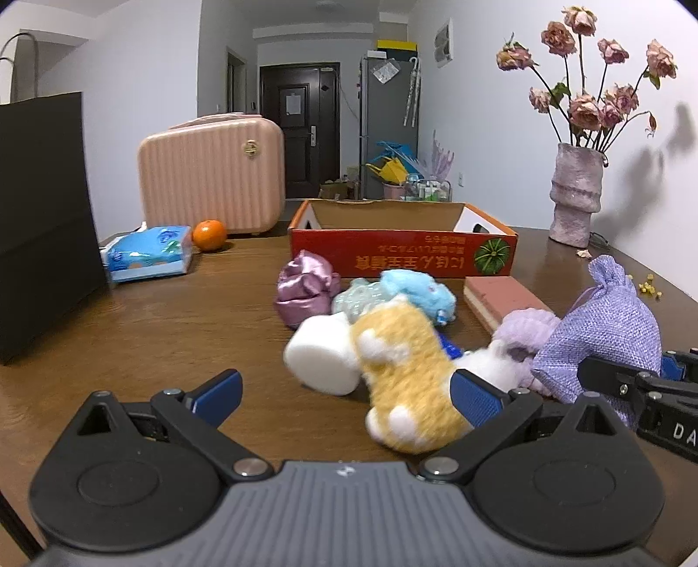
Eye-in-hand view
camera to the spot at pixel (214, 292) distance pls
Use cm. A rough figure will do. 41 centimeters
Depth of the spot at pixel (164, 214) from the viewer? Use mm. 584 millimeters
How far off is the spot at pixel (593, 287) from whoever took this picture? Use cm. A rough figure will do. 44 centimeters
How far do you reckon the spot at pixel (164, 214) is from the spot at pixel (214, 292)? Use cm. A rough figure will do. 31 centimeters
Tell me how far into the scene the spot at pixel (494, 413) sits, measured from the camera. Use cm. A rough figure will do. 10 centimeters
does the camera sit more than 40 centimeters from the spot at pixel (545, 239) yes
